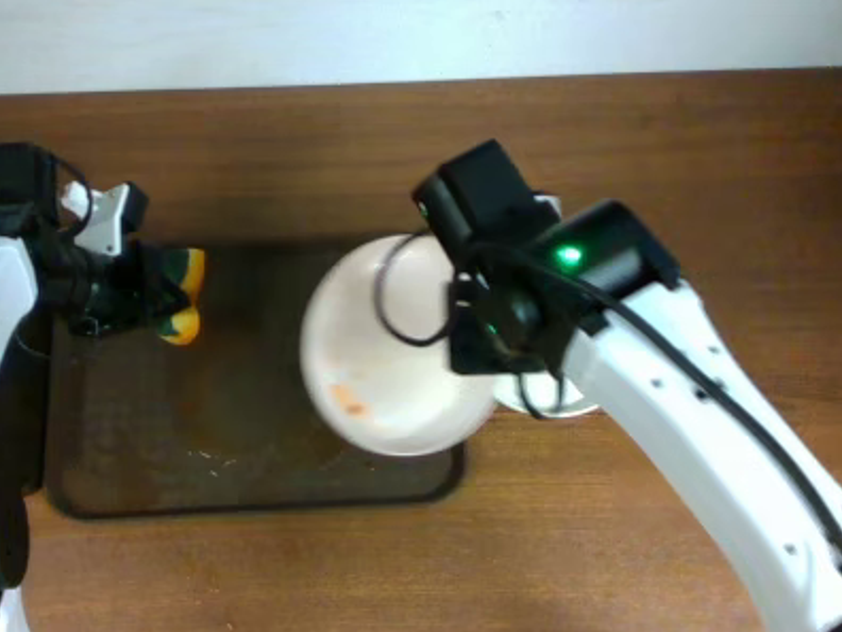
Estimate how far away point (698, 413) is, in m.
0.461
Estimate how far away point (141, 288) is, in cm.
82.7
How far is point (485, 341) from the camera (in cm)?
68.0
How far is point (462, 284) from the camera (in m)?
0.684
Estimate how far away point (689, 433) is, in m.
0.459
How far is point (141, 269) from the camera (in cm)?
82.9
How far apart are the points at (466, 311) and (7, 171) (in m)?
0.374
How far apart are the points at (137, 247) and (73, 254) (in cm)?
5.6
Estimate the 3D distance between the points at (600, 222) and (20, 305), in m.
0.393
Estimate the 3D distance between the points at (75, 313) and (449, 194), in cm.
37.7
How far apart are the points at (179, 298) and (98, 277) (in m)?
0.124
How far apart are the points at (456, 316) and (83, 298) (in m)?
0.320
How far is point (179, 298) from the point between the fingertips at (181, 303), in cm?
0.9
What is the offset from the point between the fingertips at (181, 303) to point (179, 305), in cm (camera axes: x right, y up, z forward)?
0.0, -0.3, -1.1
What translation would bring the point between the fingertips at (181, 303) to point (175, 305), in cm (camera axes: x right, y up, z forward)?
-0.3, -0.3, -1.8
